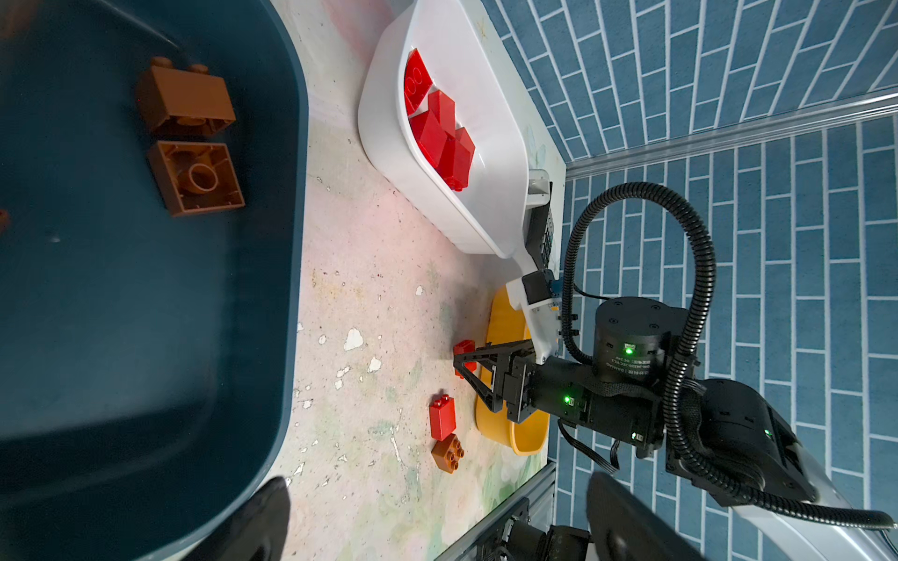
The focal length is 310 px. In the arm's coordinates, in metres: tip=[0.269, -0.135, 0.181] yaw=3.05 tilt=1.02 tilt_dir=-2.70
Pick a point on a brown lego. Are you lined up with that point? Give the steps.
Brown lego: at (194, 174)
Where the gripper would land if lowered straight down: (210, 394)
Gap right in the image ≈ -0.010 m
Gap up in the image ≈ 0.118 m
Image right, in the arm's axes = (cos(yaw), sin(yaw)) = (cos(3.05), sin(3.05)) = (-0.996, 0.091)
Image up, in the arm's axes = (-sin(yaw), cos(yaw)) = (-0.091, -0.996)
Move = gap right · image right + gap up · image up = -0.010 · (-0.996, 0.091) + 0.118 · (-0.091, -0.996) = (-0.001, -0.118) m
New position = tip + move = (0.269, -0.135) + (-0.001, -0.118) = (0.268, -0.253) m
Length of the move = √((-0.001)² + (-0.118)²) = 0.118 m
Lined up (within 0.02 m)? 0.118 ≥ 0.02, so no
